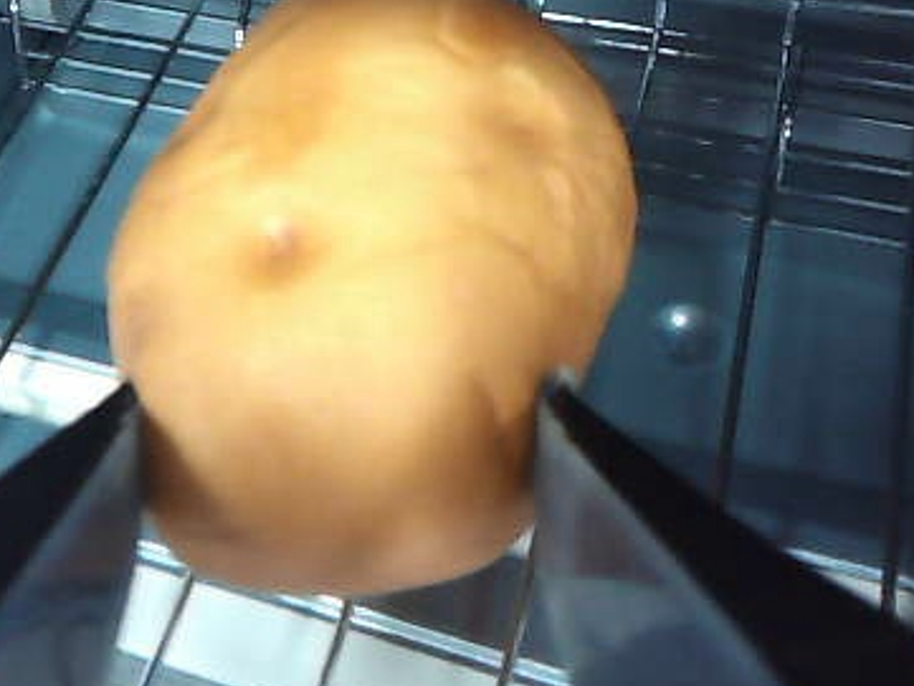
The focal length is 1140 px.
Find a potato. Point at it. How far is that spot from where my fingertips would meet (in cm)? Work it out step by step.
Where the fingertips would meet: pixel (350, 411), depth ≈ 13.4 cm
Potato: pixel (378, 231), depth ≈ 11.7 cm
Ahead = object depth - fingertip depth = 11.7 - 13.4 = -1.7 cm
Right of the fingertips ≈ 0.3 cm
Down from the fingertips ≈ -2.2 cm
Distance = √(ahead² + right² + down²) = √((-1.7)² + 0.3² + (-2.2)²) = 2.8 cm
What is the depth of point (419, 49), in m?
0.131
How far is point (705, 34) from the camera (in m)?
0.271
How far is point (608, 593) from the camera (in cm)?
10.5
